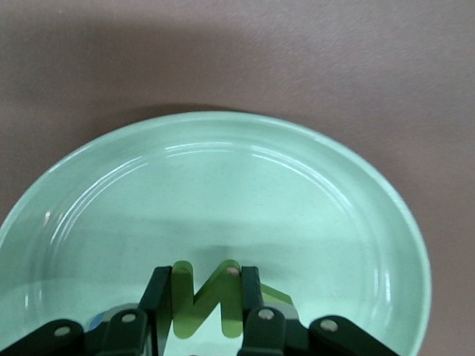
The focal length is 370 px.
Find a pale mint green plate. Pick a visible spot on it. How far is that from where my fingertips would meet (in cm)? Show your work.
Where the fingertips would meet: pixel (205, 286), depth: about 16.4 cm
Pale mint green plate: pixel (203, 189), depth: about 16.6 cm
Ahead = object depth - fingertip depth = 16.6 - 16.4 = 0.2 cm
Right of the fingertips: about -0.1 cm
Down from the fingertips: about -4.4 cm
Distance = sqrt(ahead^2 + right^2 + down^2) = sqrt(0.2^2 + (-0.1)^2 + (-4.4)^2) = 4.4 cm
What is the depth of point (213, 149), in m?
0.159
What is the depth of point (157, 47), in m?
0.150
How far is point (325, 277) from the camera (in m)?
0.184
